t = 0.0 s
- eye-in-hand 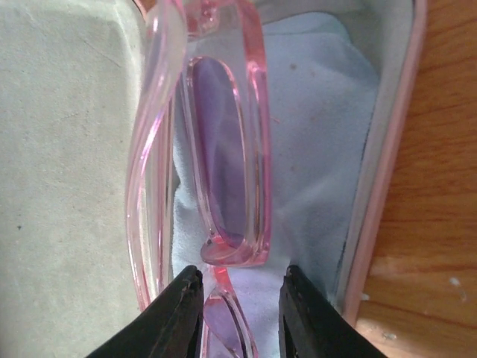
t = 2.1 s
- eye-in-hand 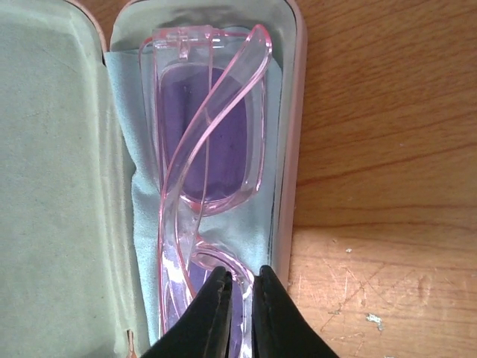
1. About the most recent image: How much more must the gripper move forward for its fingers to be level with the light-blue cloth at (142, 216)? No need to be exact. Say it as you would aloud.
three centimetres
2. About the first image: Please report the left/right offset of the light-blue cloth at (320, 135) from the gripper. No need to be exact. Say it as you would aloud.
right two centimetres
